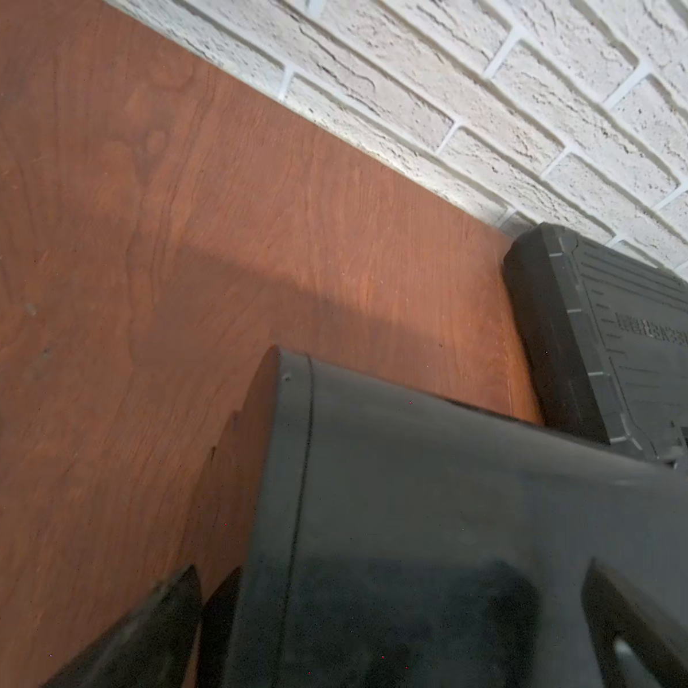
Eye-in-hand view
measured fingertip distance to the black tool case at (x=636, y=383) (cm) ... 38.7
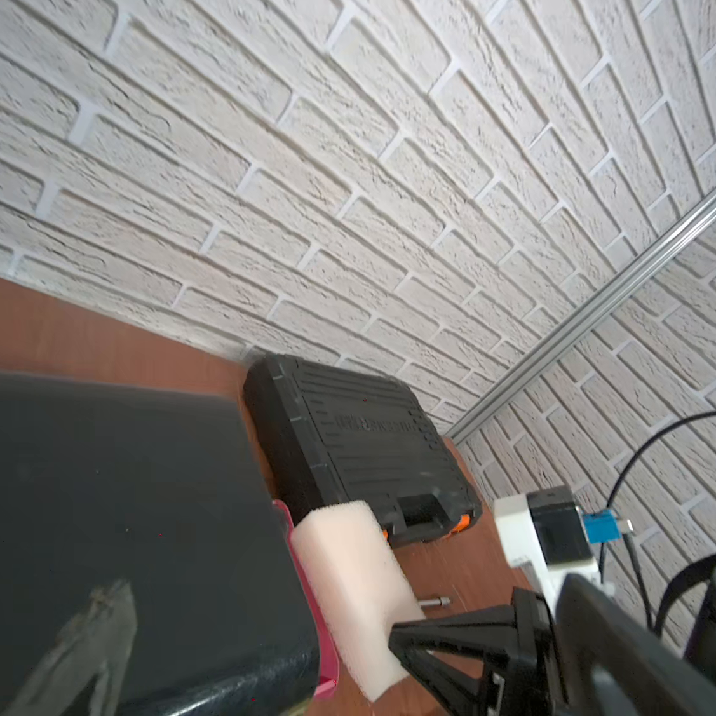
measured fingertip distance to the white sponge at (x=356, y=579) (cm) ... 24.6
